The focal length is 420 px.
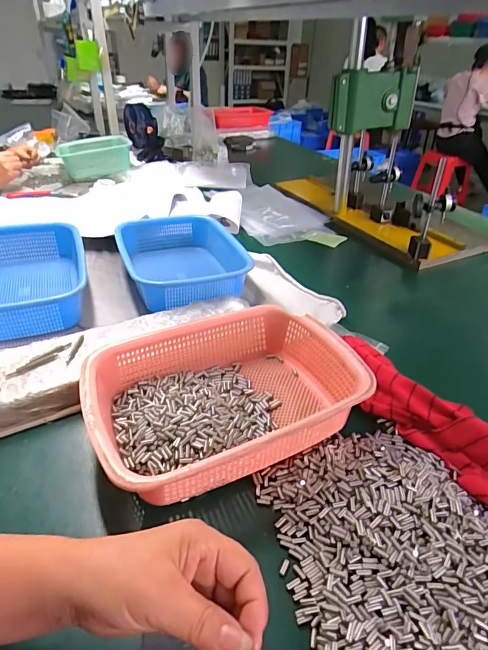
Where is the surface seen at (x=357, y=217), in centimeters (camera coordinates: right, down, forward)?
(28.9, -27.4, 106.8)

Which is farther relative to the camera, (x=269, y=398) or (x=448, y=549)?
(x=269, y=398)

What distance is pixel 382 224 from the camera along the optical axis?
1.02 m

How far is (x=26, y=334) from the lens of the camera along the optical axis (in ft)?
2.01

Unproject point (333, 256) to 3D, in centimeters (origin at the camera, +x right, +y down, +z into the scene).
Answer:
(20.6, -15.8, 96.2)

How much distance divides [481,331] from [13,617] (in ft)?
2.35

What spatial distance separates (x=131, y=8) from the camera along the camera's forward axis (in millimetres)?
1072

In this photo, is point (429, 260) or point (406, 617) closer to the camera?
point (406, 617)

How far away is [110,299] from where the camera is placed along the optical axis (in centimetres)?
72.4

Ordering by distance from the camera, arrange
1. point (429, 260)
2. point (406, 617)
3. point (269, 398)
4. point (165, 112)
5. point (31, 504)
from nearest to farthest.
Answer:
point (406, 617) < point (31, 504) < point (269, 398) < point (429, 260) < point (165, 112)

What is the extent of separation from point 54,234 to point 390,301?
2.106 ft

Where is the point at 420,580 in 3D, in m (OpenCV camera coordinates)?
(0.147, 0.213, 0.349)

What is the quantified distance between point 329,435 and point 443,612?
18.1 centimetres

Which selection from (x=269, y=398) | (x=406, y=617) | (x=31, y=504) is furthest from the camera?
(x=269, y=398)

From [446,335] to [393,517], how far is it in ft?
1.37

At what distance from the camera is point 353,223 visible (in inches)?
41.47

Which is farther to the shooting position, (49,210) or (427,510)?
(49,210)

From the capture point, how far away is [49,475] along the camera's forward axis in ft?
1.42

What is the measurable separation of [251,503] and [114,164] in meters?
1.16

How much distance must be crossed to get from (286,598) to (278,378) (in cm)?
26.5

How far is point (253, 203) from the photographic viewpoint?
113.9 cm

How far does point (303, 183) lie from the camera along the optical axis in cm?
128.6

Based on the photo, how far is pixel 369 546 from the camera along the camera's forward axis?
37.1 cm
